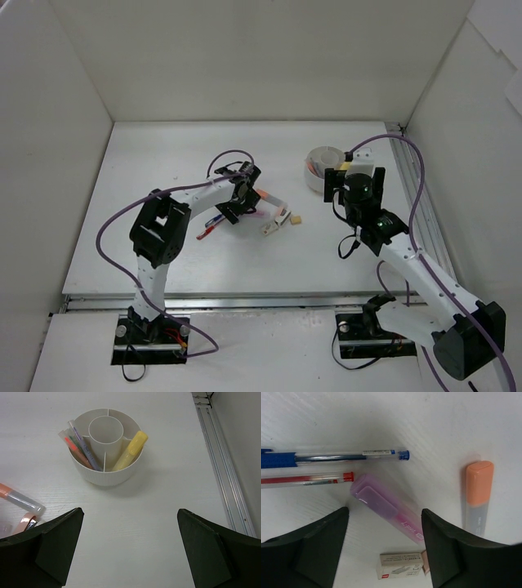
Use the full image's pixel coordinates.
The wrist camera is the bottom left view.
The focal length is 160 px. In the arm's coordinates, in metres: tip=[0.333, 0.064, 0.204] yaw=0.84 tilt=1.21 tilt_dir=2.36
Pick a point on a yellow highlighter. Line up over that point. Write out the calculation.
Yellow highlighter: pixel (130, 449)
Spot straight below the gripper: (117, 532)
Error right in the image ≈ 0.016 m
Error up in the image ≈ 0.144 m
Image right, in the arm's axes = (cos(yaw), sin(yaw)) = (cos(0.84), sin(0.84)) = (0.667, 0.745)
Image up, in the arm's axes = (-sin(yaw), cos(yaw)) = (-0.745, 0.667)
Move = error right × image right + error up × image up = 0.016 × (0.667, 0.745) + 0.144 × (-0.745, 0.667) = (-0.097, 0.108) m
Target = tip + move = (0.333, 0.064) + (-0.097, 0.108) = (0.236, 0.172) m
Distance to move = √((-0.097)² + 0.108²) = 0.145 m
Lined up before the move (within 0.02 m)? 0.145 ≥ 0.02, so no
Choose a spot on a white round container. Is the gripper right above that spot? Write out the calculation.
White round container: pixel (106, 475)
Spot straight below the gripper: (117, 532)
Error right in the image ≈ -0.027 m
Error up in the image ≈ 0.091 m
Image right, in the arm's axes = (cos(yaw), sin(yaw)) = (cos(0.84), sin(0.84)) = (0.667, 0.745)
Image up, in the arm's axes = (-sin(yaw), cos(yaw)) = (-0.745, 0.667)
Move = error right × image right + error up × image up = -0.027 × (0.667, 0.745) + 0.091 × (-0.745, 0.667) = (-0.086, 0.041) m
Target = tip + move = (0.333, 0.064) + (-0.086, 0.041) = (0.247, 0.105) m
Distance to move = √((-0.086)² + 0.041²) = 0.095 m
Lined up (within 0.02 m)? 0.095 ≥ 0.02, so no
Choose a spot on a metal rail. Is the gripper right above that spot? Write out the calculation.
Metal rail: pixel (222, 461)
Spot straight below the gripper: (117, 532)
Error right in the image ≈ 0.298 m
Error up in the image ≈ 0.204 m
Image right, in the arm's axes = (cos(yaw), sin(yaw)) = (cos(0.84), sin(0.84)) = (0.667, 0.745)
Image up, in the arm's axes = (-sin(yaw), cos(yaw)) = (-0.745, 0.667)
Move = error right × image right + error up × image up = 0.298 × (0.667, 0.745) + 0.204 × (-0.745, 0.667) = (0.047, 0.358) m
Target = tip + move = (0.333, 0.064) + (0.047, 0.358) = (0.380, 0.422) m
Distance to move = √(0.047² + 0.358²) = 0.361 m
Lined up (within 0.02 m)? 0.361 ≥ 0.02, so no
